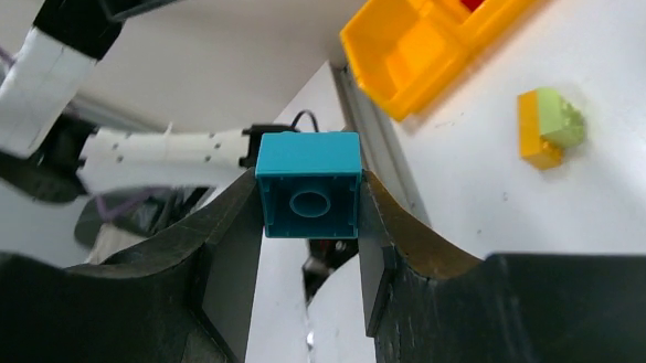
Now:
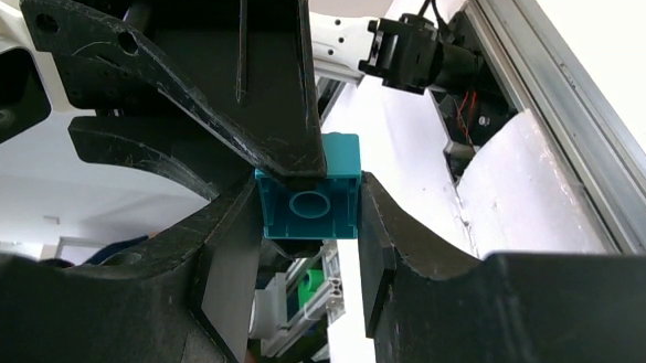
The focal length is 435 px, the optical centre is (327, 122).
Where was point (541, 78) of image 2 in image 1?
hidden
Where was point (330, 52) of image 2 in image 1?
[208, 158]
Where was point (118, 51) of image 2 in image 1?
moved
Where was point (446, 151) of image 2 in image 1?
[305, 268]
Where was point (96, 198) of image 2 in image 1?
out of view
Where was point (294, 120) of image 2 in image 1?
moved
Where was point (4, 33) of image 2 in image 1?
out of view
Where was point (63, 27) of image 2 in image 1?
moved
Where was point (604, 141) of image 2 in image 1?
hidden
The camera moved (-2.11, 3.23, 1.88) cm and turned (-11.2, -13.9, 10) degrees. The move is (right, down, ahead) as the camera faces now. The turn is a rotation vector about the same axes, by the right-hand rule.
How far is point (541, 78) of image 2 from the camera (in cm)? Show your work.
Same point in image 1: hidden, so can't triangulate
Estimated depth ≈ 46.9 cm
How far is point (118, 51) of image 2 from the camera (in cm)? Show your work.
Same point in image 1: it moved, so can't triangulate
Estimated depth ≈ 15.0 cm
